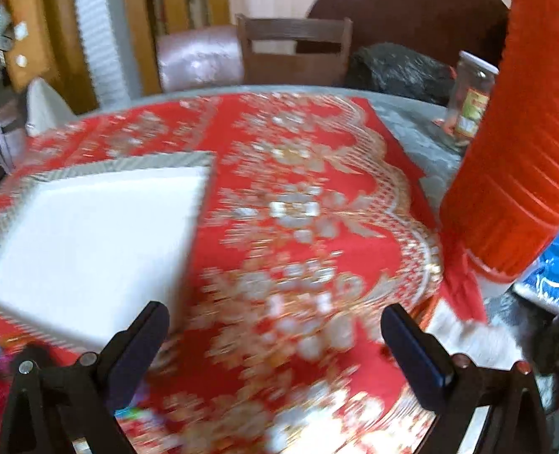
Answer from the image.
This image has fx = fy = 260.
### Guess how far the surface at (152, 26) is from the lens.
Approximately 73.0 centimetres.

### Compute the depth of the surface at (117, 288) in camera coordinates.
Approximately 19.9 centimetres.

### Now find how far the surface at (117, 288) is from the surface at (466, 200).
Approximately 33.3 centimetres.

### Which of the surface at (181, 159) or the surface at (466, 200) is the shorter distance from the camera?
The surface at (466, 200).

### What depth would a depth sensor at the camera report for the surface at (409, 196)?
Approximately 27.6 centimetres.

